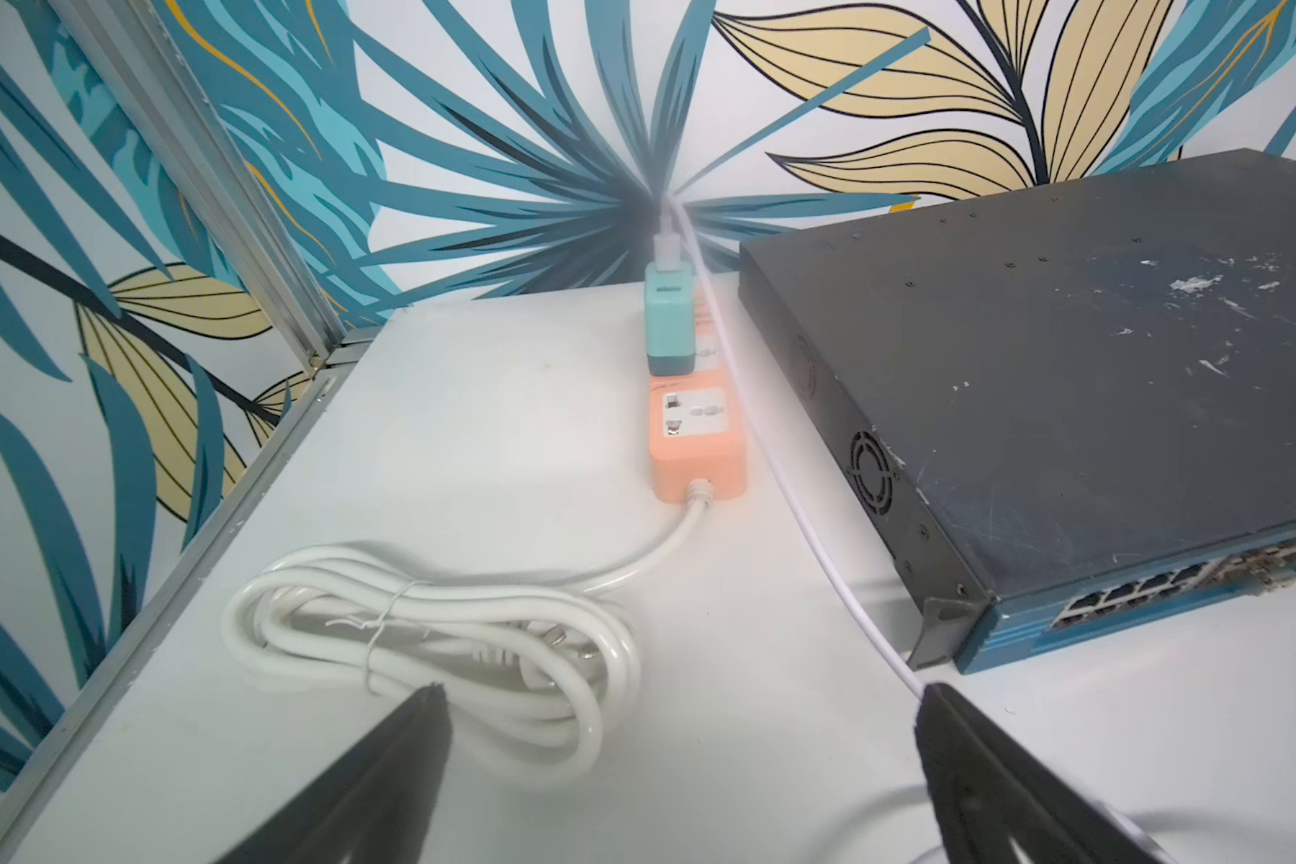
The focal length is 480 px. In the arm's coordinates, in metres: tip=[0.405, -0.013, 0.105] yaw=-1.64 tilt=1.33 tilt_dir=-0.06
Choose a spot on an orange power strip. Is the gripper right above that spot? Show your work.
Orange power strip: at (693, 403)
Going straight down, the gripper lands at: (697, 831)
Error right in the image ≈ 0.004 m
Error up in the image ≈ 0.164 m
Image right, in the arm's axes = (cos(yaw), sin(yaw)) = (cos(-1.64), sin(-1.64)) = (-0.069, -0.998)
Image up, in the arm's axes = (-sin(yaw), cos(yaw)) = (0.998, -0.069)
Move = error right × image right + error up × image up = 0.004 × (-0.069, -0.998) + 0.164 × (0.998, -0.069) = (0.163, -0.015) m
Goal = tip + move = (0.405, -0.013) + (0.163, -0.015) = (0.568, -0.028) m
Distance to move = √(0.163² + (-0.015)²) = 0.164 m
Lined up (within 0.02 m)? 0.164 ≥ 0.02, so no
